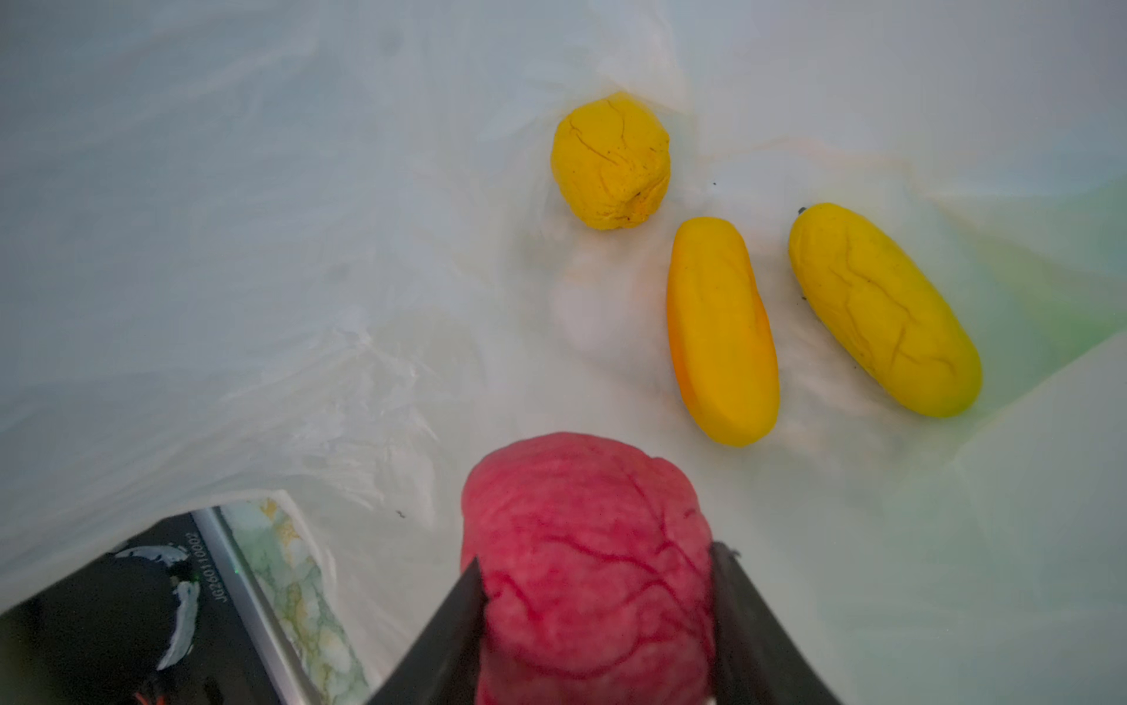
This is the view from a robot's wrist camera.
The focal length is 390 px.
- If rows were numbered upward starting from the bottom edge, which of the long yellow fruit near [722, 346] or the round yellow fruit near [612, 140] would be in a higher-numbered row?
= the round yellow fruit
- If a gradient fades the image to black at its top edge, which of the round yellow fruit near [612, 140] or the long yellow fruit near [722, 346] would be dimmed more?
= the round yellow fruit
